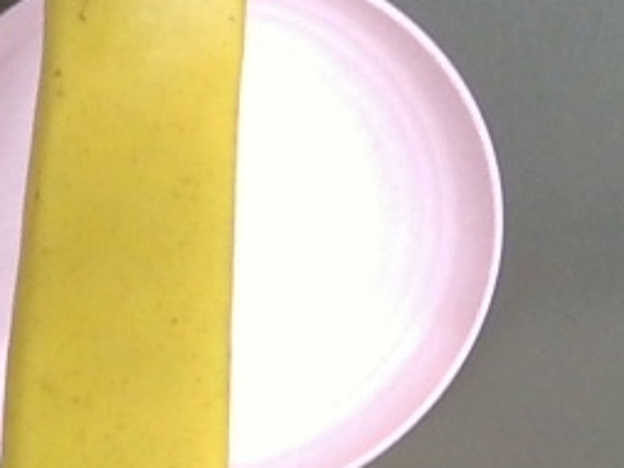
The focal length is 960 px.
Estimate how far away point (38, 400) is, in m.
0.133
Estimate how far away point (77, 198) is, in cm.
13.5
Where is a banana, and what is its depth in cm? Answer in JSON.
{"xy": [119, 368], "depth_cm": 13.4}
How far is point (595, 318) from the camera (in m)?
0.346
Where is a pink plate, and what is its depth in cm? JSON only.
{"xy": [366, 153], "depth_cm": 30.7}
